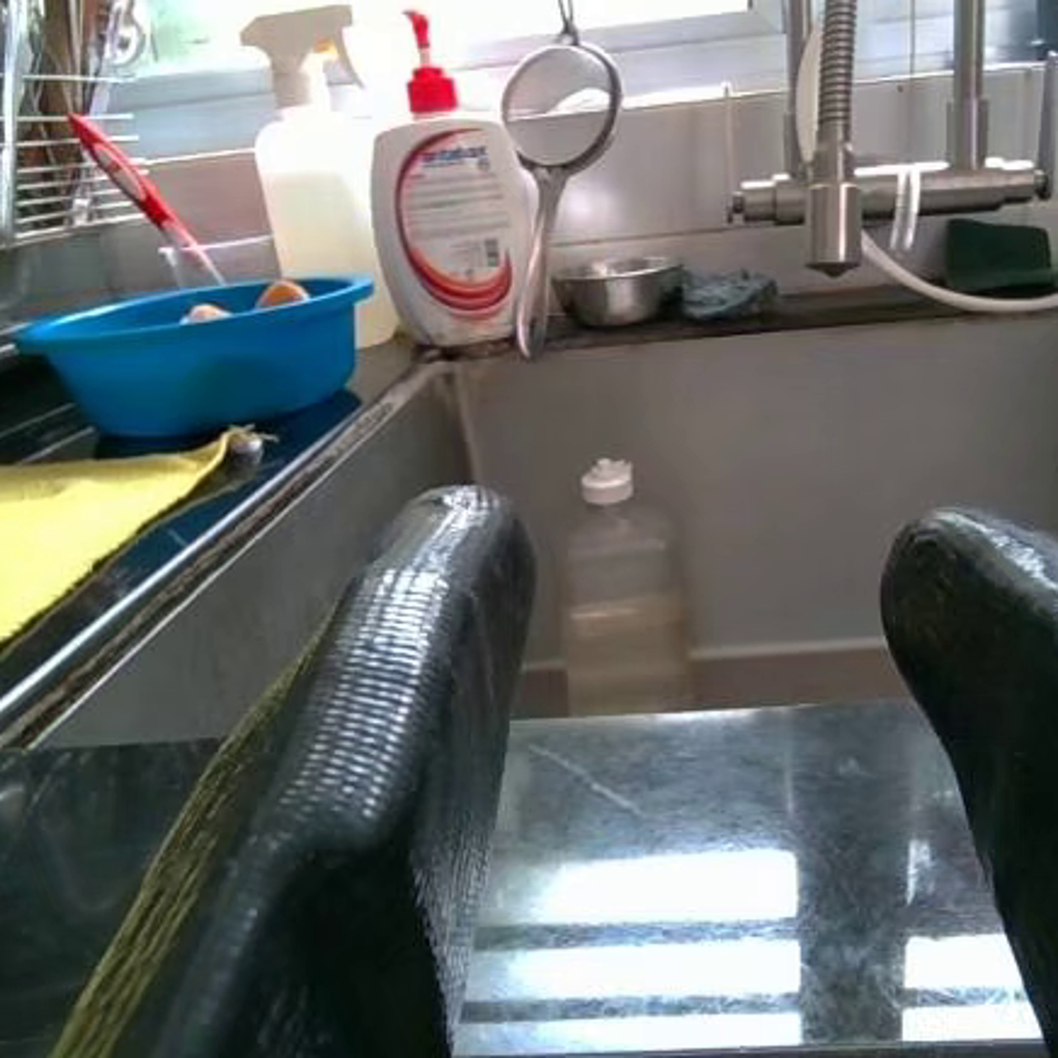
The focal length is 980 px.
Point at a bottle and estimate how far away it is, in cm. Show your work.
Pixel: (627, 624)
Edge pixels: (564, 591), (677, 582)
Size in pixels = √((677 - 564)² + (591 - 582)²) = 113 px
Real size ≈ 6.6 cm
Depth = focal length × real size / size in pixels = 980 × 6.6 / 113 = 57.2 cm
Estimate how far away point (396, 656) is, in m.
0.066
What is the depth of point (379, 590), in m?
0.073
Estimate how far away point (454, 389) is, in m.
0.582
